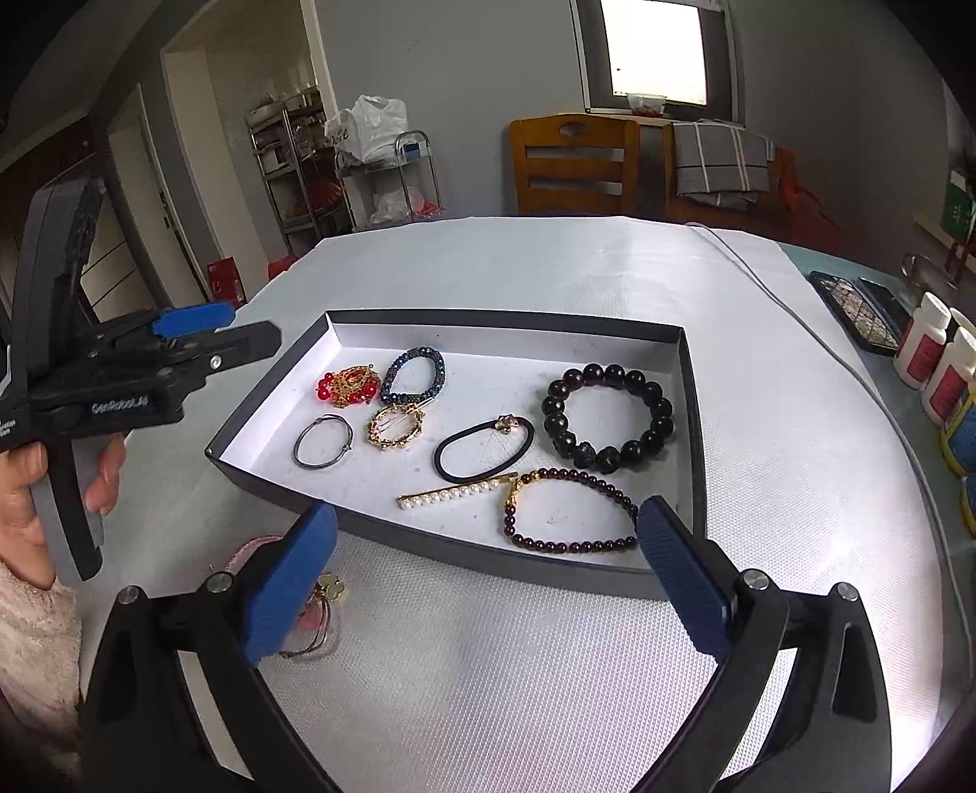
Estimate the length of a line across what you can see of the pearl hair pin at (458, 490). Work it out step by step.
True size ≈ 6.6 cm
Opposite edges: (398, 504), (513, 479)
Size in pixels = √((513 - 398)² + (504 - 479)²) = 118 px
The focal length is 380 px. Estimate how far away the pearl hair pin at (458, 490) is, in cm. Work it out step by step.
Depth = focal length × true size / size in pixels = 380 × 6.6 / 118 = 21.3 cm
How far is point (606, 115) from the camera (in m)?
0.87
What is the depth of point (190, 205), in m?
1.54
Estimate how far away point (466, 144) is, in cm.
107.0
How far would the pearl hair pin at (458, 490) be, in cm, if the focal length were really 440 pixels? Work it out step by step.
Depth = focal length × true size / size in pixels = 440 × 6.6 / 118 = 24.6 cm
